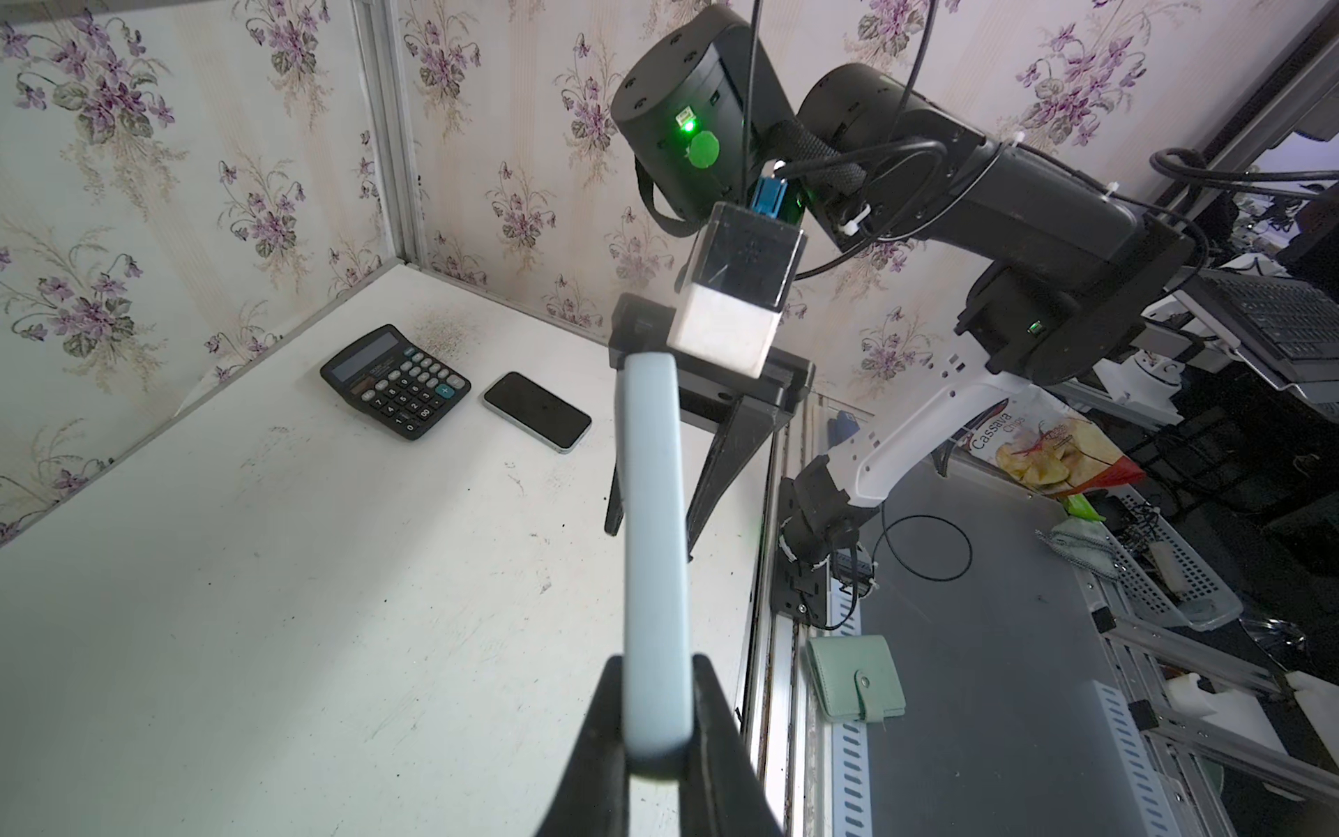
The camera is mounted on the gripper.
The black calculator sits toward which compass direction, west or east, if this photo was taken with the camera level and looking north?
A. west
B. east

A

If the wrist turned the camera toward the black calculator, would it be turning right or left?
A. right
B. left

B

